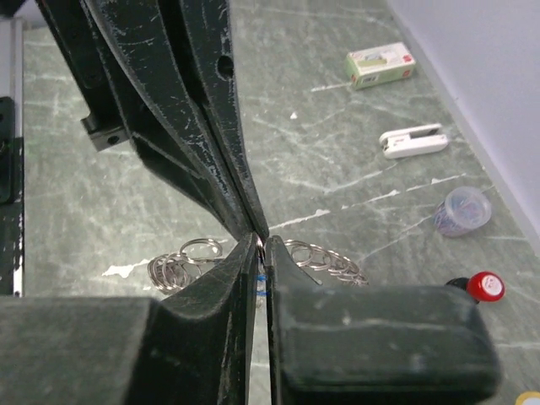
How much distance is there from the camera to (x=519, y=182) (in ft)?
1.709

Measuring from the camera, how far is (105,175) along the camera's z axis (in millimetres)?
508

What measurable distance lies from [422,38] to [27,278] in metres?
0.779

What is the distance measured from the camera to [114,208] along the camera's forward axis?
0.486 metres

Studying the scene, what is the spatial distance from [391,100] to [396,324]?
24.24 inches

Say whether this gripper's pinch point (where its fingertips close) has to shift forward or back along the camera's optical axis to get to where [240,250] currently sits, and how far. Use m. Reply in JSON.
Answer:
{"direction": "back", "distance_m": 0.031}

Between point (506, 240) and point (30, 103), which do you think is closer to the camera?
point (506, 240)

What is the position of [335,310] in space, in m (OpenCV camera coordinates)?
(0.006, 0.011, 0.033)

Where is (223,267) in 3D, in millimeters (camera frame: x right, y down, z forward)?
(-16, 21, 101)

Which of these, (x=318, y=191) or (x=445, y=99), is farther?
(x=445, y=99)

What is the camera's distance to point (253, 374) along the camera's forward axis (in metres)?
0.408

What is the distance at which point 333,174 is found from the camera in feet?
1.714

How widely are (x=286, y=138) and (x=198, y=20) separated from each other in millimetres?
429

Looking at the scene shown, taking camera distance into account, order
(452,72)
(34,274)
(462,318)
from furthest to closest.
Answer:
(452,72) → (34,274) → (462,318)

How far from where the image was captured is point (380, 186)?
0.518 meters

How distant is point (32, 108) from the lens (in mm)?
553

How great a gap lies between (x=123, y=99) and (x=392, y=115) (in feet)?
1.697

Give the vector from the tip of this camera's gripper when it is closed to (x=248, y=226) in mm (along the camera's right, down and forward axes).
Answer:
(-10, -5, 5)

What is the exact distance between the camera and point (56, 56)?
599 mm

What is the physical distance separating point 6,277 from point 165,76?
476 millimetres

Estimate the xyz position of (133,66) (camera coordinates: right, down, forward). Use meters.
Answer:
(-0.050, -0.047, 0.116)

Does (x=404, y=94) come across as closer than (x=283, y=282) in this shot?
No

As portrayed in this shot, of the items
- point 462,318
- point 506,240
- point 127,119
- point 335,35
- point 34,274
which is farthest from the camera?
point 335,35

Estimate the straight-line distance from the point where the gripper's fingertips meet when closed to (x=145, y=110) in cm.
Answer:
8.2

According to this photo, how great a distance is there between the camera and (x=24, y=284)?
0.439 m

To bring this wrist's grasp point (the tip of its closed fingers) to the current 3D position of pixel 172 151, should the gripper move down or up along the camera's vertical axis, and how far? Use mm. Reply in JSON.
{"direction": "up", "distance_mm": 40}

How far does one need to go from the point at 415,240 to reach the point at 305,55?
389 mm
